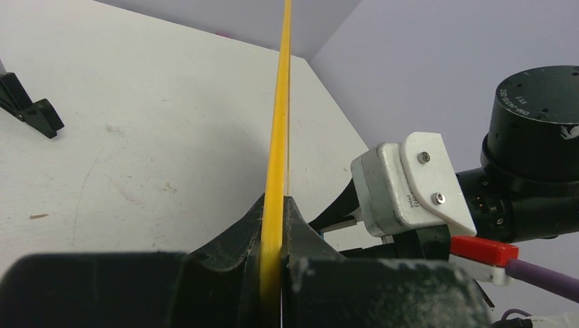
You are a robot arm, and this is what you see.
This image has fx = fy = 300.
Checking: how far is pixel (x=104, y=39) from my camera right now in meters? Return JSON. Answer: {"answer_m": 0.427}
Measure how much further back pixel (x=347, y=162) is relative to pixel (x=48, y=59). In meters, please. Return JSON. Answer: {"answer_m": 0.329}
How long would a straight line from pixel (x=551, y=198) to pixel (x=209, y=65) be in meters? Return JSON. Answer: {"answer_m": 0.533}
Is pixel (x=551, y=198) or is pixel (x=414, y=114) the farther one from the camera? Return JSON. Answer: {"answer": "pixel (x=414, y=114)"}
